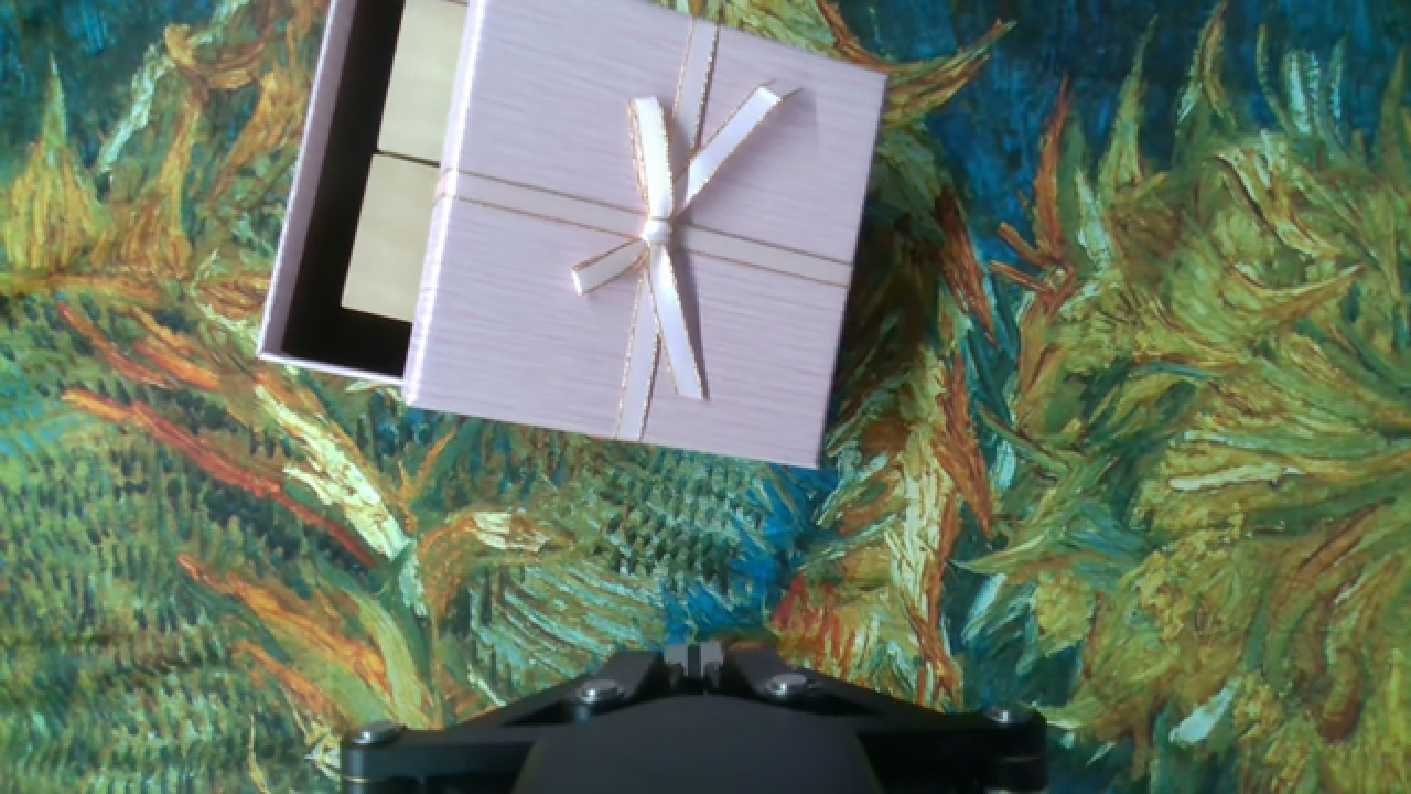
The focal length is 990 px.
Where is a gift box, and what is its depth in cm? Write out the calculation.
Location: (644, 206)
Edges: (301, 162), (850, 261)
Apparent span = sqrt((850 - 301)^2 + (261 - 162)^2) = 558 px
True span ≈ 20.4 cm
Depth = focal length * true span / apparent span = 990 * 20.4 / 558 = 36.2 cm
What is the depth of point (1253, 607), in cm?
42.4
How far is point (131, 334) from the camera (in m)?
0.423
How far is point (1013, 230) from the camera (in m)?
0.428
